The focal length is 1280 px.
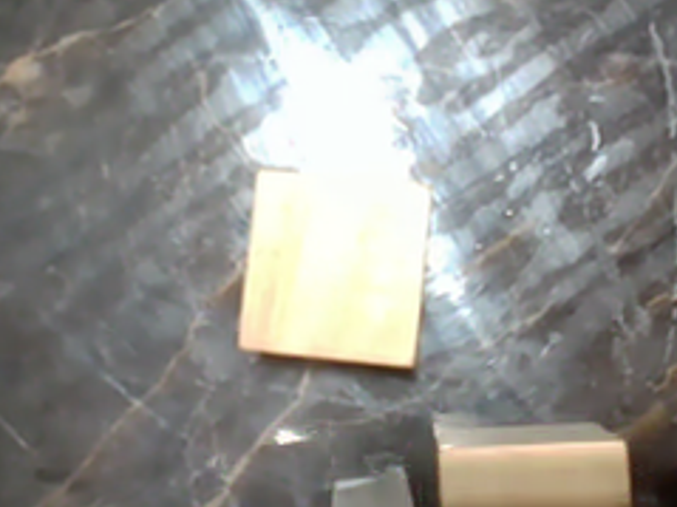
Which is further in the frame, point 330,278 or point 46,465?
point 46,465

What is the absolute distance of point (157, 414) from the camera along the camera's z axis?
0.238 meters

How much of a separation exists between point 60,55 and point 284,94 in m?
0.043

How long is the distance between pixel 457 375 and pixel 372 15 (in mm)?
69

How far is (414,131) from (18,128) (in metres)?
0.075

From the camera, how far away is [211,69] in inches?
9.45

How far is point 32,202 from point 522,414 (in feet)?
0.326

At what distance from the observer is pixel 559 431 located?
21.6cm

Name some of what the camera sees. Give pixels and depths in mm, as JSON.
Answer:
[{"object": "light-tan wooden block", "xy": [531, 505], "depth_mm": 207}]

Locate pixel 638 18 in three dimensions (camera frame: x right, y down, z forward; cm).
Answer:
(5.6, -4.4, 23.7)

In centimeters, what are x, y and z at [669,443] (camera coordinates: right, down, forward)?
(6.0, 3.4, 23.4)

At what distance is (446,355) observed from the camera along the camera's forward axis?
9.30 inches

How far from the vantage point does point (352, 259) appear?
0.683ft

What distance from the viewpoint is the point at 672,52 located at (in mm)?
237

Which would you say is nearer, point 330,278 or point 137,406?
point 330,278

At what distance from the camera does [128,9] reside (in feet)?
0.791

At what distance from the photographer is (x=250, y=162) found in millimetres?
239
